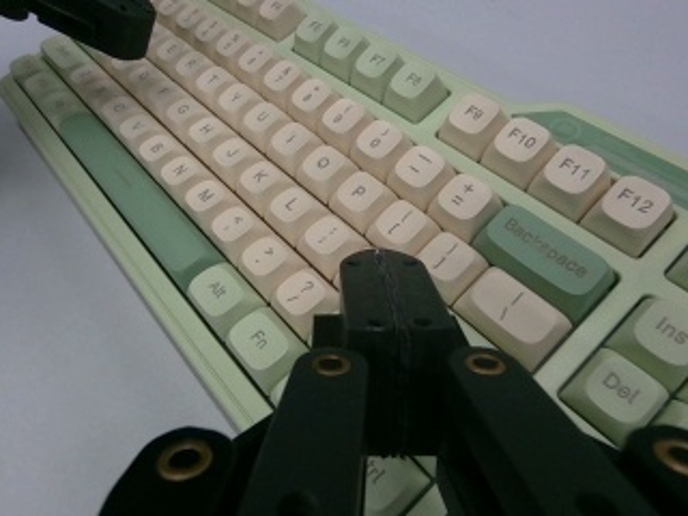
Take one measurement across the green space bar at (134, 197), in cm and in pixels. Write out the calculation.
Real size ≈ 1.7 cm
Opposite edges: (118, 211), (153, 182)
Apparent size = √((153 − 118)² + (211 − 182)²) = 45 px
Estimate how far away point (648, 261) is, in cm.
13.0
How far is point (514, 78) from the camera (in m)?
0.216
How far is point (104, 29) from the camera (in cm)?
17.9
